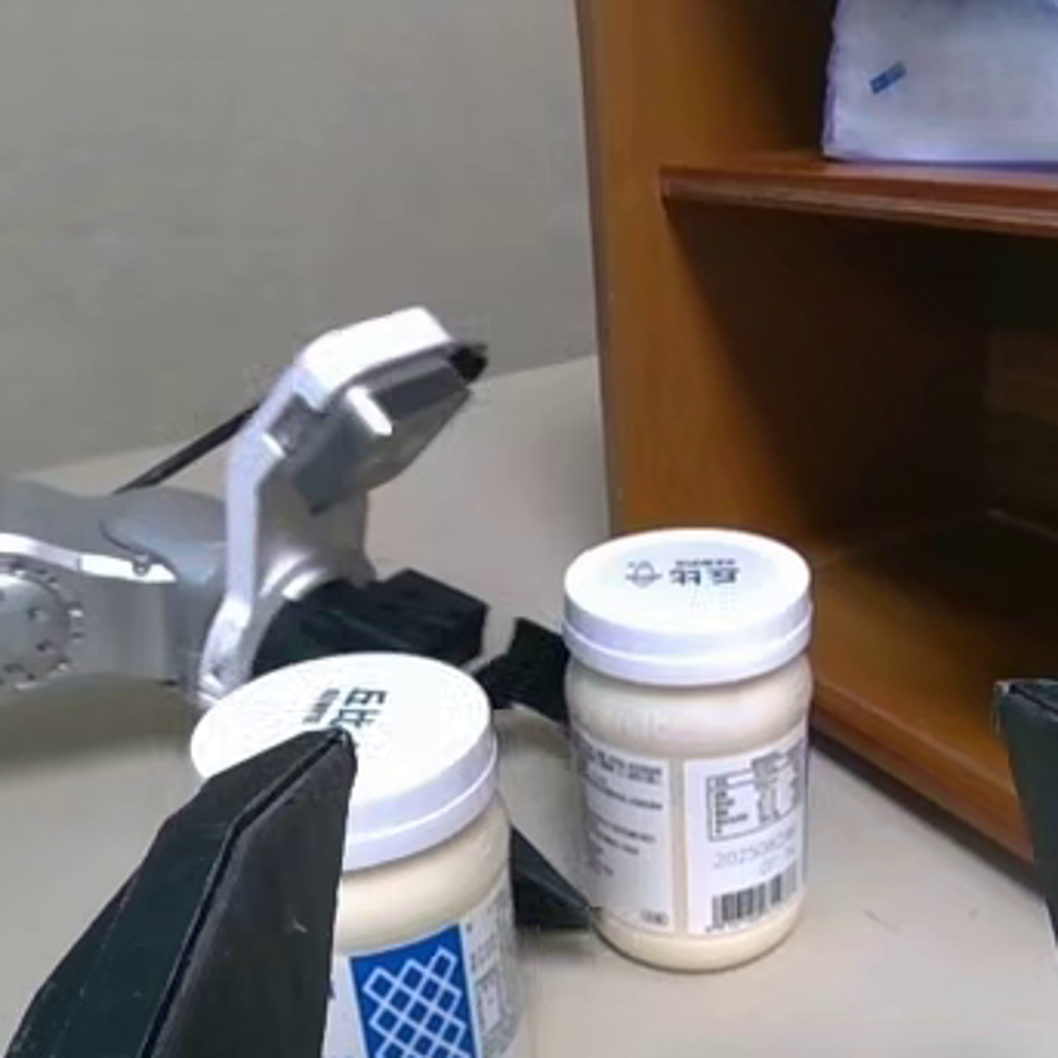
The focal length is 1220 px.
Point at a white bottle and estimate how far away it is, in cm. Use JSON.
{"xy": [686, 630], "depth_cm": 24.2}
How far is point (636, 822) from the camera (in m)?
0.266
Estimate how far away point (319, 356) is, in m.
0.285
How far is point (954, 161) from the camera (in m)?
0.291
